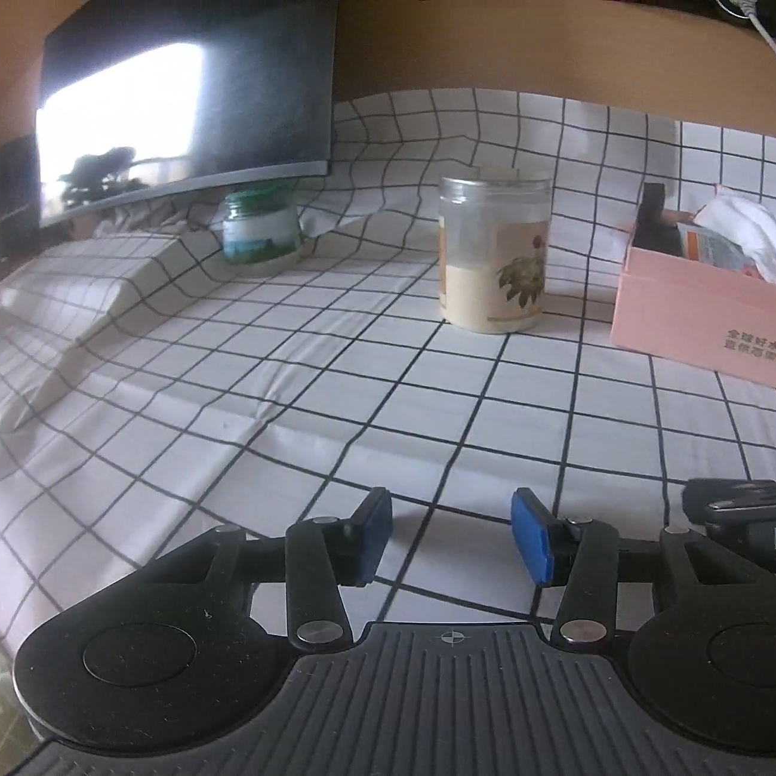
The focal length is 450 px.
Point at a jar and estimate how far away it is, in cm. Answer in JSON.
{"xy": [494, 213], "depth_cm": 24.7}
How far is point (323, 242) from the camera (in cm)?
44.8
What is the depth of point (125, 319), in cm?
31.8
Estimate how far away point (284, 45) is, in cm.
32.0
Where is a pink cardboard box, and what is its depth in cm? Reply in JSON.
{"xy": [683, 311], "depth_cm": 24.6}
